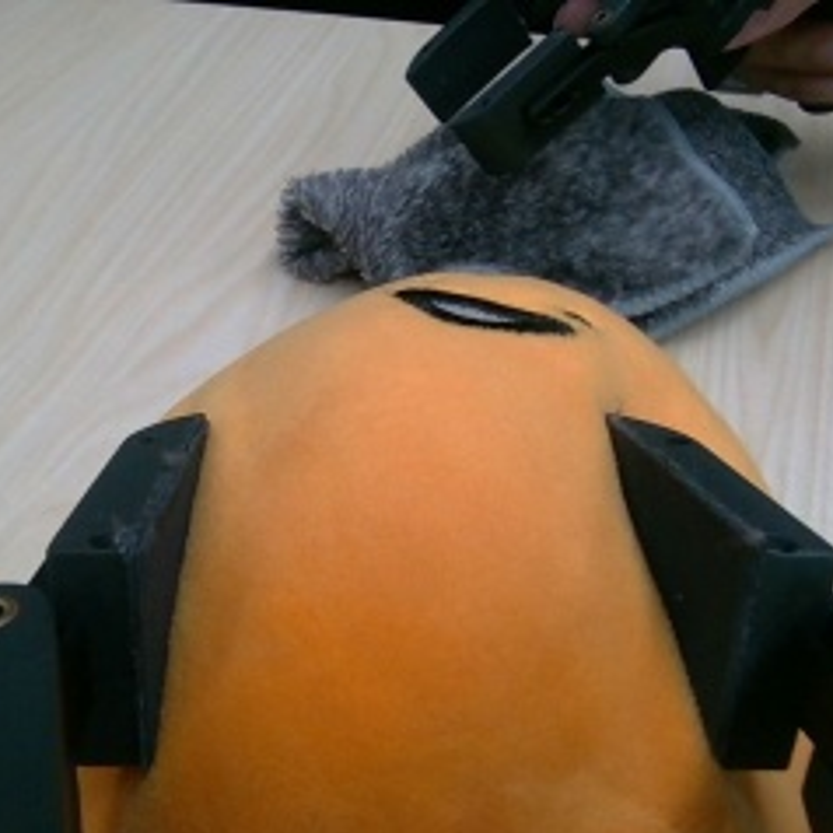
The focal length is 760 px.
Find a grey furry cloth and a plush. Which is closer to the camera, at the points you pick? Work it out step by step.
Grey furry cloth: pixel (649, 215), depth: about 24.1 cm
Plush: pixel (425, 677), depth: about 7.4 cm
Compare the depths: 7.4 < 24.1
Closer to the camera: plush
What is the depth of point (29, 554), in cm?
20.9
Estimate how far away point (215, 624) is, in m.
0.080
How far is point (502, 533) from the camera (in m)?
0.080
